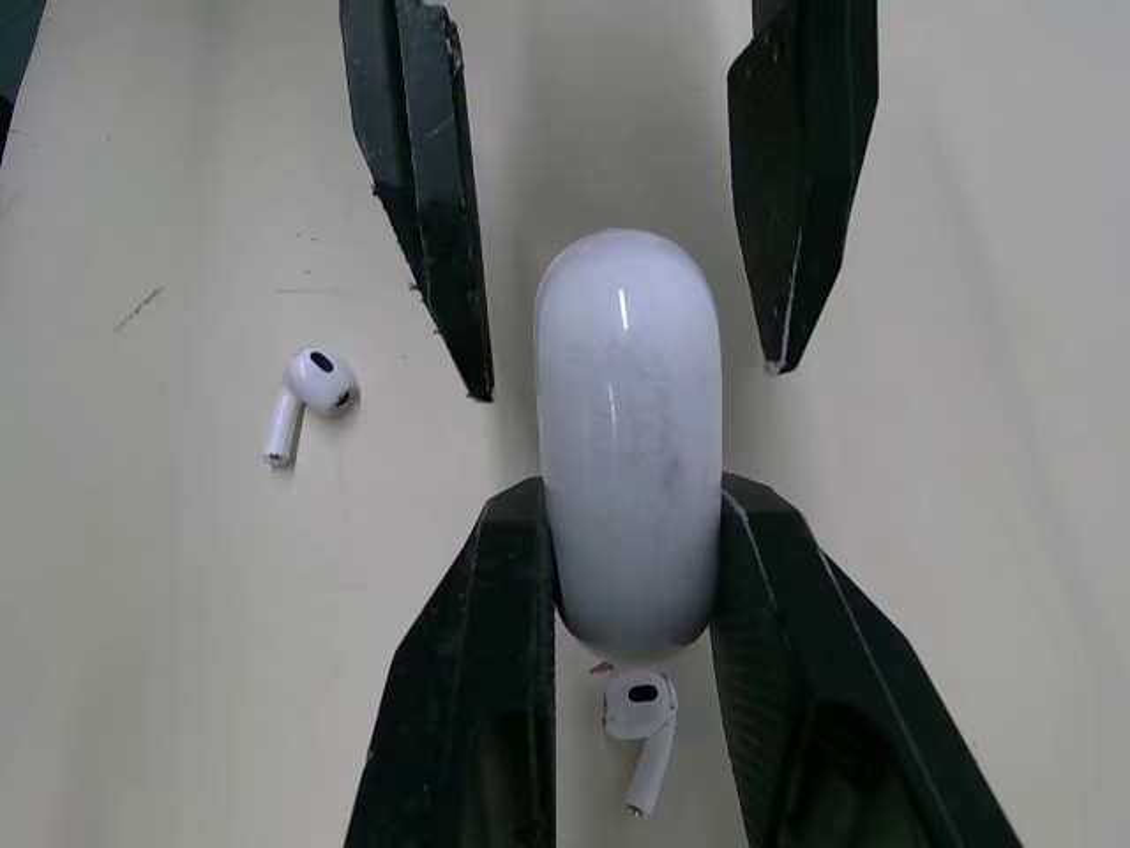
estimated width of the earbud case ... 0.021 meters.
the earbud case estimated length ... 0.052 meters.
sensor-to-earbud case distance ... 0.075 meters.
